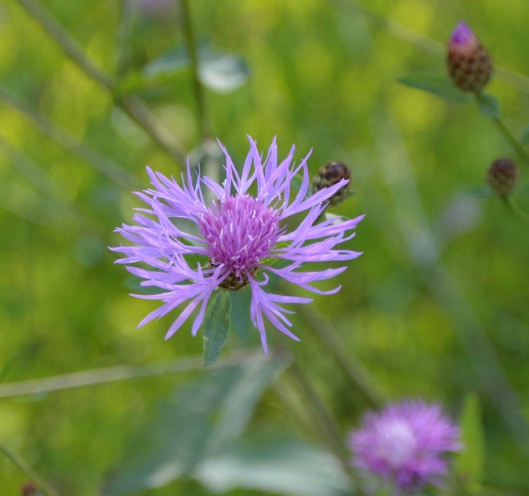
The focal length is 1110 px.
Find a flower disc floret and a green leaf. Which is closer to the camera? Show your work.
Flower disc floret: at (239, 233), depth ≈ 20.0 cm
Green leaf: at (193, 426), depth ≈ 27.2 cm
Depths: 20.0 < 27.2
Closer: flower disc floret
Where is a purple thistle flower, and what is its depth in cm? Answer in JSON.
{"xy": [234, 238], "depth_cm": 20.0}
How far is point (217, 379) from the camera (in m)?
0.276
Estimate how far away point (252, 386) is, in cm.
26.5
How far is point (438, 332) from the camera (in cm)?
33.7
